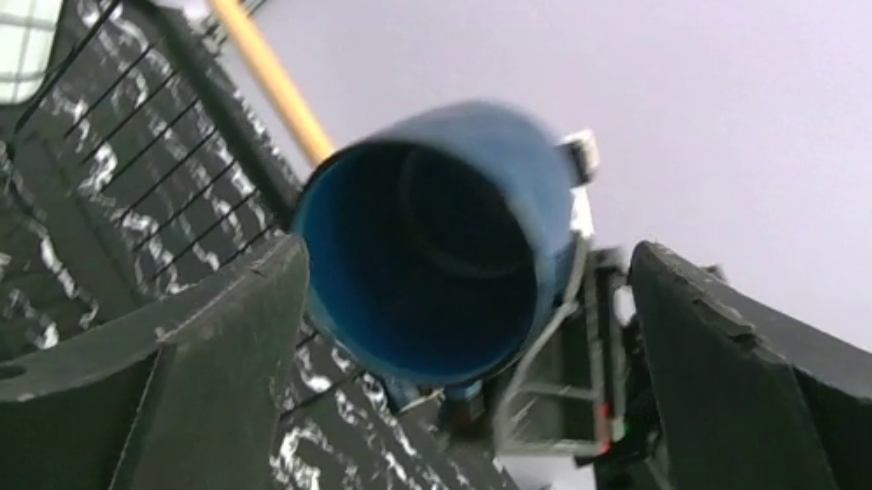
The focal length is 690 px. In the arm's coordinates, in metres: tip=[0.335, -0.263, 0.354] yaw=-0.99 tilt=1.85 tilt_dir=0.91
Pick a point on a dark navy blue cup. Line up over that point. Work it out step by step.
Dark navy blue cup: pixel (433, 224)
Where the gripper would land: below the picture
Offset right in the picture: about 0.030 m
Offset up in the picture: about 0.113 m
Picture right, in the arm's axes = (cos(yaw), sin(yaw)) = (cos(-0.99), sin(-0.99)) = (0.549, -0.836)
Picture up, in the arm's axes = (-sin(yaw), cos(yaw)) = (0.836, 0.549)
Move = offset right * picture right + offset up * picture up = 0.030 * (0.549, -0.836) + 0.113 * (0.836, 0.549) = (0.111, 0.037) m
Goal = tip + move = (0.335, -0.263) + (0.111, 0.037) = (0.446, -0.226) m
Distance to move = sqrt(0.111^2 + 0.037^2) = 0.117 m
Lined up to begin with (within 0.02 m)? 0.117 >= 0.02, so no
